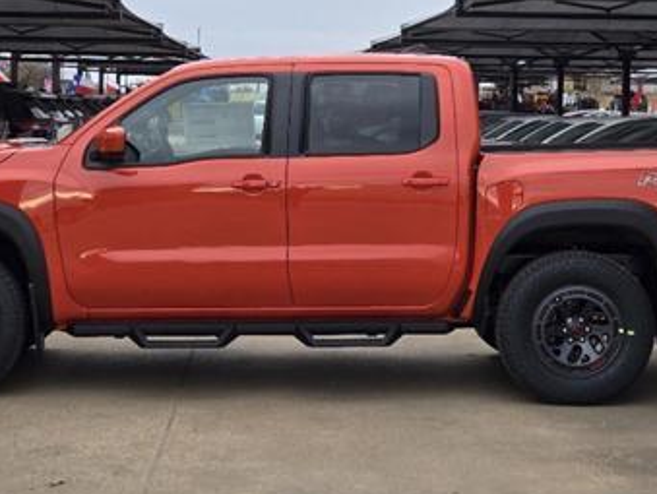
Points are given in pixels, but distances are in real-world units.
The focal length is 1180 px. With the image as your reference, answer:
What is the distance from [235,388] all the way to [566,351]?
1.95 meters

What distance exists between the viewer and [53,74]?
164 feet

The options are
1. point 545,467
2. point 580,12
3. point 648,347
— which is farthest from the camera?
point 580,12

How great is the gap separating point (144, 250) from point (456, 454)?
6.63 feet

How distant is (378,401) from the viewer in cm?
681

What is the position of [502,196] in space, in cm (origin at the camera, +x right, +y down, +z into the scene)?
(96, -28, 649)

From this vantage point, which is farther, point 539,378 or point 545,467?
point 539,378

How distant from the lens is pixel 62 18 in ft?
76.8

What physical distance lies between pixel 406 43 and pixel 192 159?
28.2 metres

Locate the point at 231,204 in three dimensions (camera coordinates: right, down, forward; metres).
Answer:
(-0.53, -0.23, 6.45)

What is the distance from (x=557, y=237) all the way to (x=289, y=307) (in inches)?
60.9

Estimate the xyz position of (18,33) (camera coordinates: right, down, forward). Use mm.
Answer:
(-8168, -5608, 30543)

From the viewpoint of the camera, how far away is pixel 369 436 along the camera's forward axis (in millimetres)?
6078

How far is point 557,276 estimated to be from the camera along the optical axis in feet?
21.5

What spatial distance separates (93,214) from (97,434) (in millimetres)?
1215

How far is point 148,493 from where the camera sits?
5.15 metres

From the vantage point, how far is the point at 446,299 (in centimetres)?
659

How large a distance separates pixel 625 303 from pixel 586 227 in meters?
0.46

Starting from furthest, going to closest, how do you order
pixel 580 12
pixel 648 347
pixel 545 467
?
pixel 580 12, pixel 648 347, pixel 545 467

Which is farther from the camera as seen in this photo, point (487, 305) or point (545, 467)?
point (487, 305)

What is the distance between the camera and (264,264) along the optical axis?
6.47 metres

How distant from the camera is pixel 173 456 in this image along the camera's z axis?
570 cm
